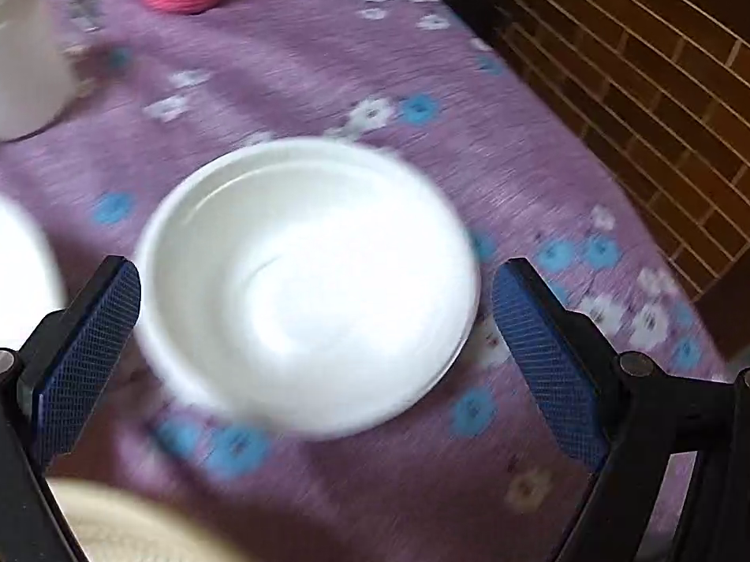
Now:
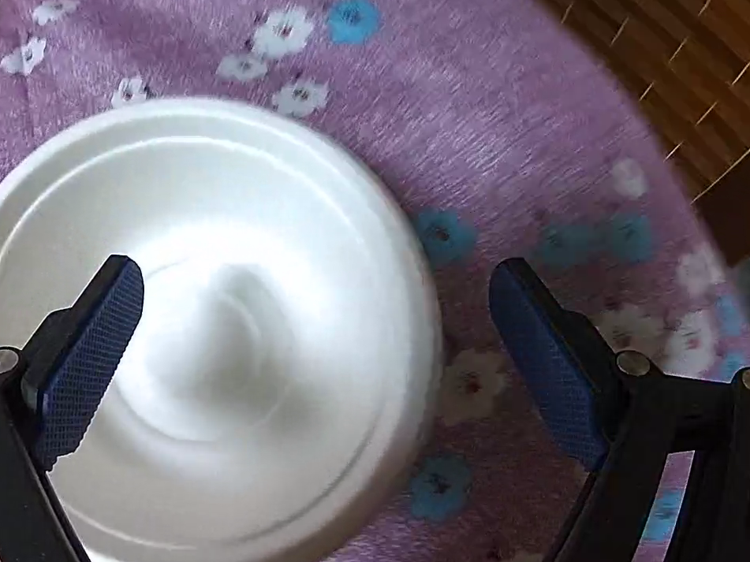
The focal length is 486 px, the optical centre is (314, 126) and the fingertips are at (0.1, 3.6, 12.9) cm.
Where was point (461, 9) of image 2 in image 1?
[492, 106]
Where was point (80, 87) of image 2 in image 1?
[217, 134]
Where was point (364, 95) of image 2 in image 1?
[427, 157]
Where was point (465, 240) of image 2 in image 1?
[489, 249]
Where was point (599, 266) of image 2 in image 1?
[579, 269]
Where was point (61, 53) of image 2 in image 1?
[198, 110]
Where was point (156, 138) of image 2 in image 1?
[293, 162]
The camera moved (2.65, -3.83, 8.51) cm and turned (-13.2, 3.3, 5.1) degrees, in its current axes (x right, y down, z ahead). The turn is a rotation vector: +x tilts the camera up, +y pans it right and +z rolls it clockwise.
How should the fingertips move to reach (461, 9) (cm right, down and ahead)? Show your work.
Match in image 1: (492, 106)
Lens distortion: too large to triangulate
Depth ~ 20.9 cm
Right of the camera ~ 6.7 cm
Down from the camera ~ -5.3 cm
From the fingertips = (right, down, depth) - fingertips = (6.7, -5.3, 20.9) - (0.1, 3.6, 12.9) = (6.6, -8.9, 8.0) cm
Between the fingers? no
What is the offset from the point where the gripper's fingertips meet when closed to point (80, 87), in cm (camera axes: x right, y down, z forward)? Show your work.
Match in image 1: (217, 134)
Lens distortion: too large to triangulate
Depth ~ 19.9 cm
Right of the camera ~ -10.5 cm
Down from the camera ~ -1.8 cm
From the fingertips = (right, down, depth) - fingertips = (-10.5, -1.8, 19.9) - (0.1, 3.6, 12.9) = (-10.6, -5.4, 7.0) cm
Between the fingers? no
